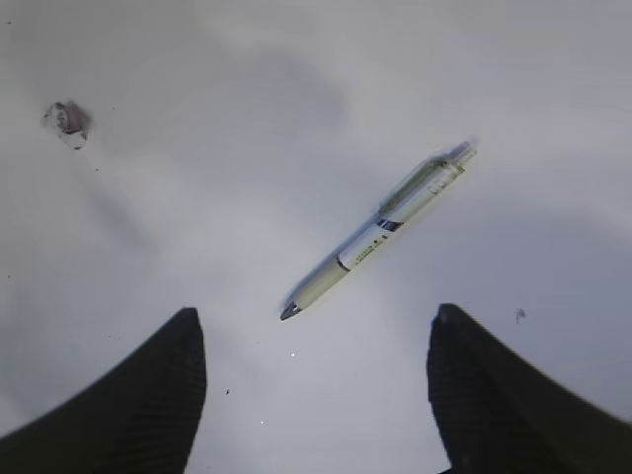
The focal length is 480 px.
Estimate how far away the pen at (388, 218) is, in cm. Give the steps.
Physical size ≈ 14.8 cm
Edge pixels: (284, 320), (468, 141)
Apparent size = √((468 - 284)² + (320 - 141)²) = 257 px
Distance = focal length · physical size / apparent size = 480 · 14.8 / 257 = 27.6 cm
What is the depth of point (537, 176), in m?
0.25
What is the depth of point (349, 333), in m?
0.30
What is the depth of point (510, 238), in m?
0.27
